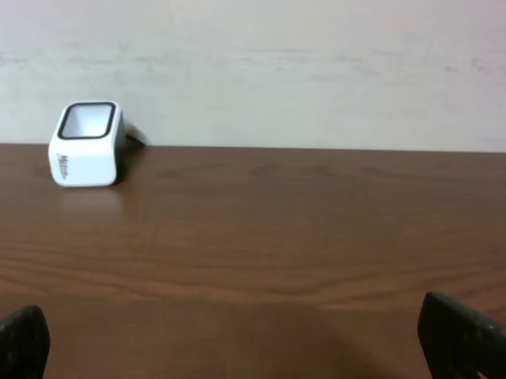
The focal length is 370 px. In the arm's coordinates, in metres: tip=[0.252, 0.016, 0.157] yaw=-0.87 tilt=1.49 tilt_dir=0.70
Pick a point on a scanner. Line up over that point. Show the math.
Scanner: at (86, 142)
Where the gripper would land: below the image
Error right in the image: about -0.185 m
Error up in the image: about 0.387 m
Image right, in the arm's axes = (cos(yaw), sin(yaw)) = (cos(-0.87), sin(-0.87)) = (0.645, -0.764)
Image up, in the arm's axes = (-sin(yaw), cos(yaw)) = (0.764, 0.645)
Move = error right * image right + error up * image up = -0.185 * (0.645, -0.764) + 0.387 * (0.764, 0.645) = (0.176, 0.391) m
Goal = tip + move = (0.252, 0.016) + (0.176, 0.391) = (0.428, 0.407) m
Length of the move = sqrt(0.176^2 + 0.391^2) = 0.429 m
Lined up already (within 0.02 m)? 0.429 >= 0.02, so no
